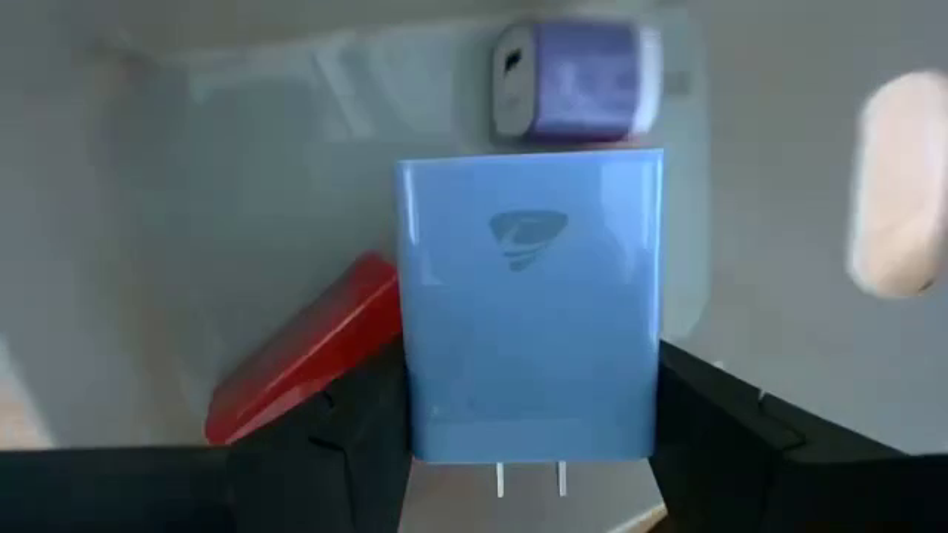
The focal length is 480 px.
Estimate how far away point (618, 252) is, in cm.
8.1
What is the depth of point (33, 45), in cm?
10.1
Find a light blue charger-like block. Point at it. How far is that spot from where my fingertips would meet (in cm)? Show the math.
Where the fingertips would meet: at (523, 351), depth ≈ 10.9 cm
Light blue charger-like block: at (529, 302), depth ≈ 8.2 cm
Forward = object depth - fingertip depth = 8.2 - 10.9 = -2.7 cm
Right of the fingertips ≈ -0.2 cm
Down from the fingertips ≈ -1.3 cm
Distance = √(forward² + right² + down²) = √((-2.7)² + (-0.2)² + (-1.3)²) = 3.0 cm
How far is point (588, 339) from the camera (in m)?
0.08
